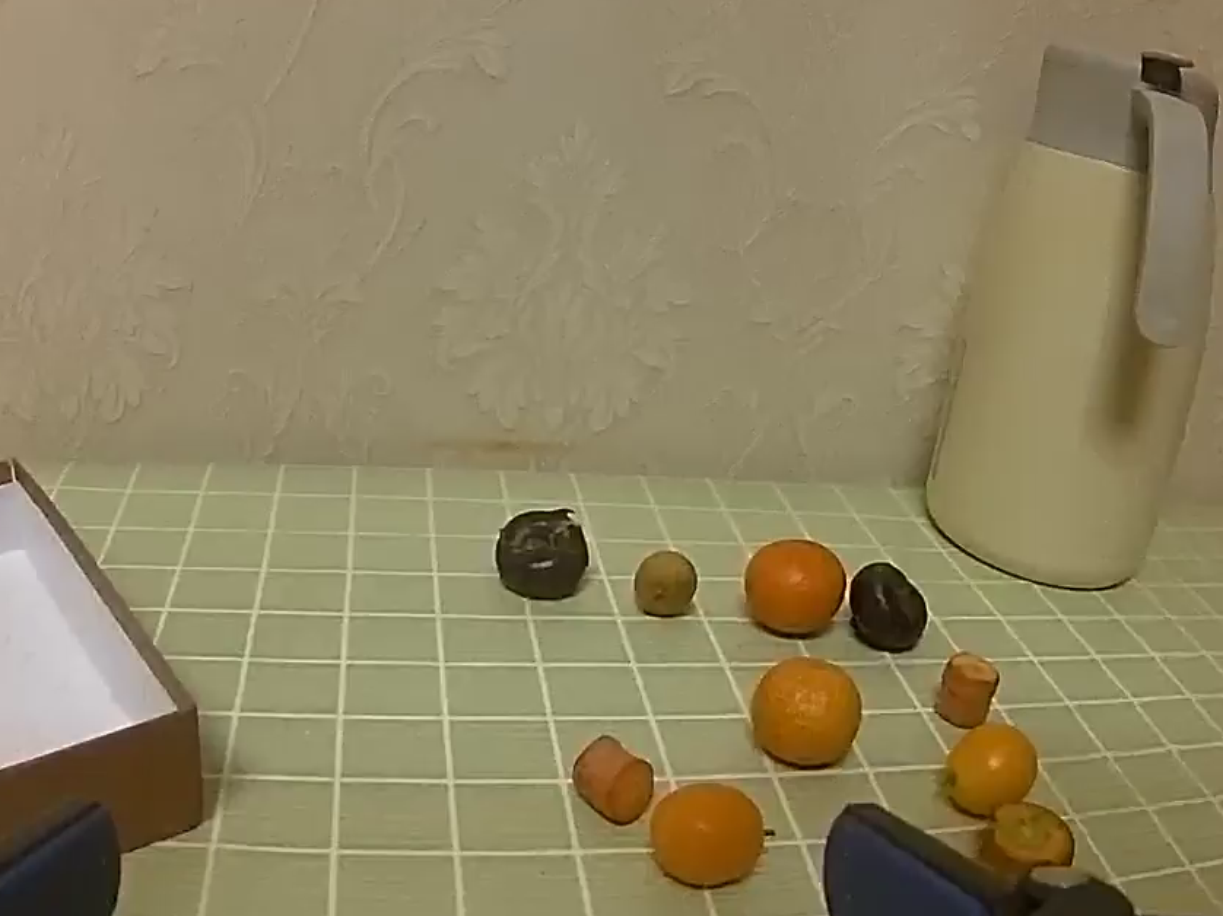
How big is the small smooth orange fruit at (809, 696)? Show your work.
Actual size ≈ 3.8 cm
Edges: (788, 763), (822, 660)
Apparent size = √((822 − 788)² + (763 − 660)²) = 108 px
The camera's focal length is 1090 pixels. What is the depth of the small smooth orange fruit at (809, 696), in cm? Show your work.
Depth = focal length × actual size ÷ apparent size = 1090 × 3.8 ÷ 108 = 38.4 cm
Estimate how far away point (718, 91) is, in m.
0.510
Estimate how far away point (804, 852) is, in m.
0.330
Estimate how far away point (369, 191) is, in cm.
52.1
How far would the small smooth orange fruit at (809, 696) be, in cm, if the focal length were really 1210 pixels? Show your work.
Depth = focal length × actual size ÷ apparent size = 1210 × 3.8 ÷ 108 = 42.6 cm
